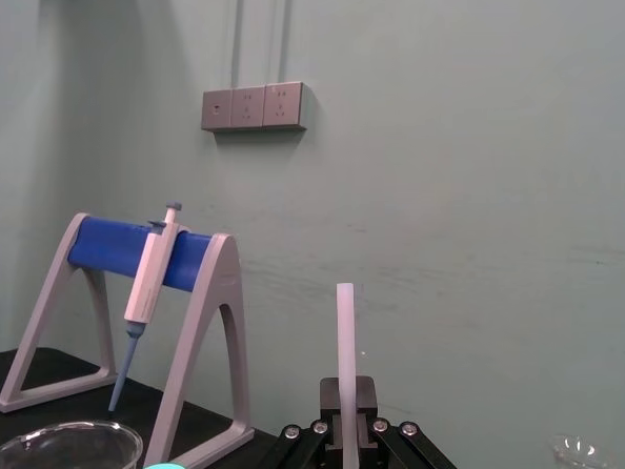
Input: From where this photo was taken, how far away is the spot at pixel column 543, row 153?
Output: 0.63 meters
Input: Could you estimate how far the spot at pixel column 21, row 94 is from the camera?
Output: 1.41 meters
Input: the depth at the spot at pixel column 526, row 299?
Output: 0.64 meters
Input: Can you tell if the spot at pixel column 598, row 451 is more than 0.14 meters away from the camera? True or false?
Output: True
Input: Nearer to camera: the spot at pixel column 591, row 92, or the spot at pixel column 404, row 25?
Output: The spot at pixel column 591, row 92
